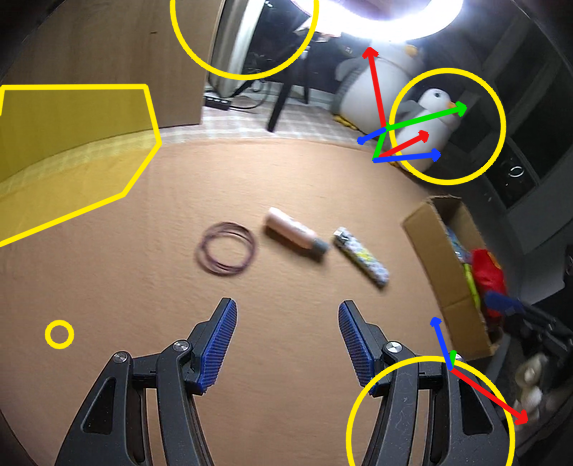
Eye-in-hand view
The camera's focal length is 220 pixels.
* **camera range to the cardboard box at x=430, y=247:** 0.298 metres
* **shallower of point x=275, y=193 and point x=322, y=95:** Point x=275, y=193
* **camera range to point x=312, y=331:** 0.204 metres
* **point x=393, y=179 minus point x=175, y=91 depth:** 0.167 metres
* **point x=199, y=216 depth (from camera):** 0.223 metres
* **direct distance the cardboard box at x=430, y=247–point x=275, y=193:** 0.253 metres
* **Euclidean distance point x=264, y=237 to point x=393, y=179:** 0.330 metres
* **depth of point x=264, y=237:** 0.238 metres
